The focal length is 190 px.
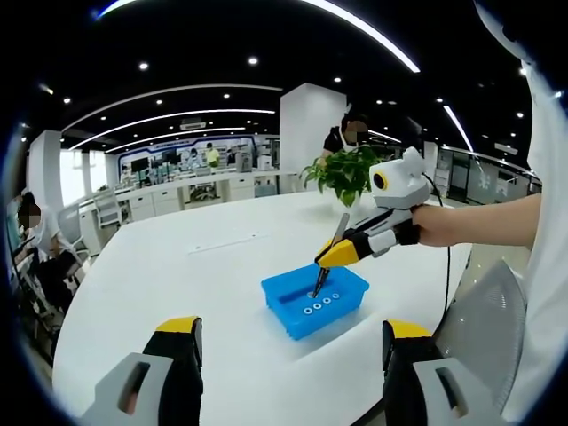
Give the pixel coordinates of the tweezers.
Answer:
(341, 227)

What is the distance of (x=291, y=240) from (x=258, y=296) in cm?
27.3

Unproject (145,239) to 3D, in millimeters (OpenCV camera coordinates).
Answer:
(-613, 39, 593)

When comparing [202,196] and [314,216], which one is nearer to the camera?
[314,216]

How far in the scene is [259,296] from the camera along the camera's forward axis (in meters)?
0.361

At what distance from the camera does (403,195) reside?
7.79 inches

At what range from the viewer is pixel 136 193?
6.145ft

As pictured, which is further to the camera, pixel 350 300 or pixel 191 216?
pixel 191 216

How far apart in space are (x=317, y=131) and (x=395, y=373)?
3209 mm

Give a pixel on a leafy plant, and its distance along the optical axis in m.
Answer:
(343, 173), 0.726 m

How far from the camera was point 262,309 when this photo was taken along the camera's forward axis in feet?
1.080

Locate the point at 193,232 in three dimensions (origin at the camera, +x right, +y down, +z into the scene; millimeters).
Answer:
(-401, 10, 668)

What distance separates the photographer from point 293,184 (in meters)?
3.224

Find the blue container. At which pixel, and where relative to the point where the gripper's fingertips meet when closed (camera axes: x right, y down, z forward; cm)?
[304,325], offset (1.1, 8.2, 13.5)

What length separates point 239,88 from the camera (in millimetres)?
3034

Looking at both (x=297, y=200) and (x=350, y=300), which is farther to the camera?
(x=297, y=200)

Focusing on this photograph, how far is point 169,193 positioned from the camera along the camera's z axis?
6.660 feet

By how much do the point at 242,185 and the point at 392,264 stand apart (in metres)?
2.556

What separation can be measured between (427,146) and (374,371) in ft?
21.532

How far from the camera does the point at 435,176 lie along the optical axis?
4579 mm

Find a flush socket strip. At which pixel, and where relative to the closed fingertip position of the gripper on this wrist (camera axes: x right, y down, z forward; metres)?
[221,241], offset (-0.249, -0.018, 0.477)
